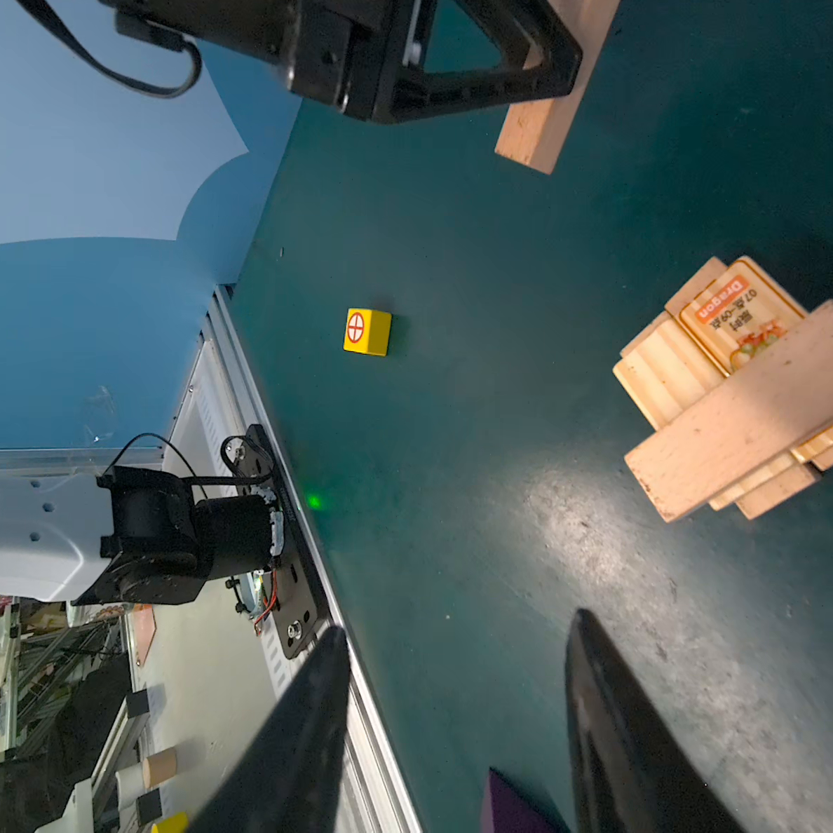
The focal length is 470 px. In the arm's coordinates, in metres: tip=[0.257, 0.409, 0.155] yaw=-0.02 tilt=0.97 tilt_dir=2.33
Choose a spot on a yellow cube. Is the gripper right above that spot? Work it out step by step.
Yellow cube: at (367, 332)
Spot straight below the gripper: (678, 550)
Gap right in the picture ≈ -0.189 m
Gap up in the picture ≈ 0.117 m
Picture right, in the arm's axes = (cos(yaw), sin(yaw)) = (cos(-0.02), sin(-0.02)) = (1.000, -0.020)
Picture up, in the arm's axes = (-sin(yaw), cos(yaw)) = (0.020, 1.000)
Move = gap right × picture right + gap up × picture up = -0.189 × (1.000, -0.020) + 0.117 × (0.020, 1.000) = (-0.187, 0.121) m
New position = tip + move = (0.257, 0.409) + (-0.187, 0.121) = (0.070, 0.530) m
Distance to move = √((-0.187)² + 0.121²) = 0.223 m
Lined up (within 0.02 m)? 0.223 ≥ 0.02, so no
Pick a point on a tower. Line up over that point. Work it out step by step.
Tower: at (757, 385)
Spot straight below the gripper: (678, 550)
Gap right in the picture ≈ 0.042 m
Gap up in the picture ≈ 0.055 m
Picture right, in the arm's axes = (cos(yaw), sin(yaw)) = (cos(-0.02), sin(-0.02)) = (1.000, -0.020)
Picture up, in the arm's axes = (-sin(yaw), cos(yaw)) = (0.020, 1.000)
Move = gap right × picture right + gap up × picture up = 0.042 × (1.000, -0.020) + 0.055 × (0.020, 1.000) = (0.043, 0.054) m
New position = tip + move = (0.257, 0.409) + (0.043, 0.054) = (0.300, 0.463) m
Distance to move = √(0.043² + 0.054²) = 0.069 m
Lined up to begin with (within 0.02 m)? 0.069 ≥ 0.02, so no
